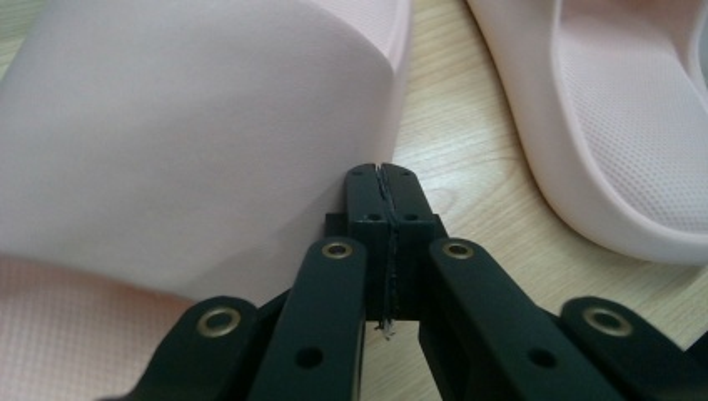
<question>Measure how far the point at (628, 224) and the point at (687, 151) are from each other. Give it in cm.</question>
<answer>Somewhere around 4.8 cm.</answer>
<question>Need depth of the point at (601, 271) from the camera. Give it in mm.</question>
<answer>I'd estimate 153 mm.</answer>
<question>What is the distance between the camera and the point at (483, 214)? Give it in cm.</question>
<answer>Looks like 15.6 cm.</answer>
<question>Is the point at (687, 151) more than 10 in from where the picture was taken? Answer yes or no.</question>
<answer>No</answer>
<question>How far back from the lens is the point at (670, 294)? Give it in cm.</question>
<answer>Approximately 15.3 cm.</answer>
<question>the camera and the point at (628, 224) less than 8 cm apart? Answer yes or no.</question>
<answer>No</answer>
